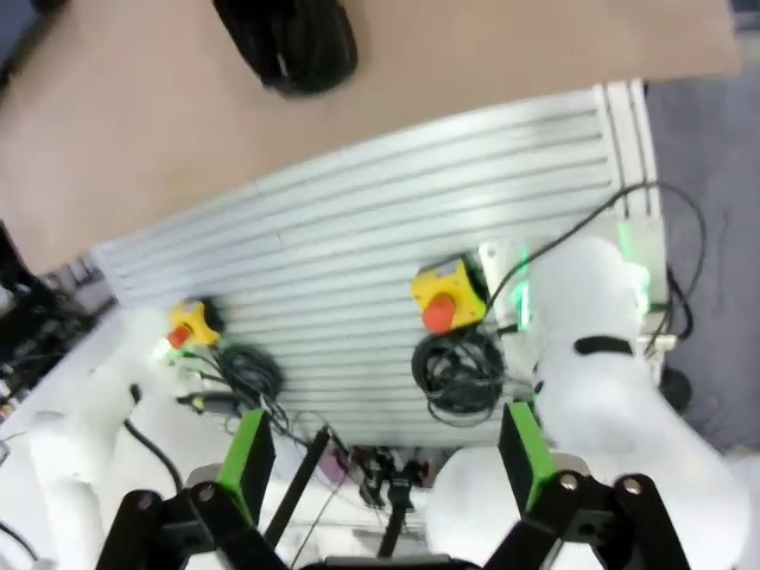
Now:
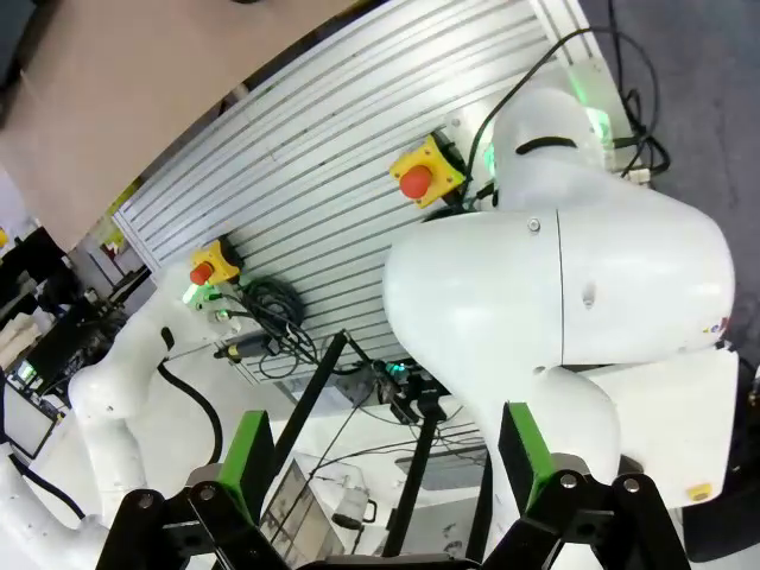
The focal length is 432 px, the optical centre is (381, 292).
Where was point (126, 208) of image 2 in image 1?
[106, 243]
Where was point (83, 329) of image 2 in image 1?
[39, 317]
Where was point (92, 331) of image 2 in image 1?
[47, 319]
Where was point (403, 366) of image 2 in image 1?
[376, 454]
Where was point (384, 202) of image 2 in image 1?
[390, 307]
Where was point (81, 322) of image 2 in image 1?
[38, 309]
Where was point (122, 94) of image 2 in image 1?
[118, 140]
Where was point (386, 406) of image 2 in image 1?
[354, 488]
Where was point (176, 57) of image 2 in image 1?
[189, 120]
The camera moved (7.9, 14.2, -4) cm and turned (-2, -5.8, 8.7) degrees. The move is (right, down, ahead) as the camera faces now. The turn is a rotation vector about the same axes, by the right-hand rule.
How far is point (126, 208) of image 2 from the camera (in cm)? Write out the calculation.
In image 1: (106, 243)
Lens distortion: too large to triangulate
Depth by eye: about 89.0 cm
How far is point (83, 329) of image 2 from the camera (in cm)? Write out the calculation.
In image 1: (39, 317)
Lens distortion: too large to triangulate
Depth by eye: about 257.7 cm
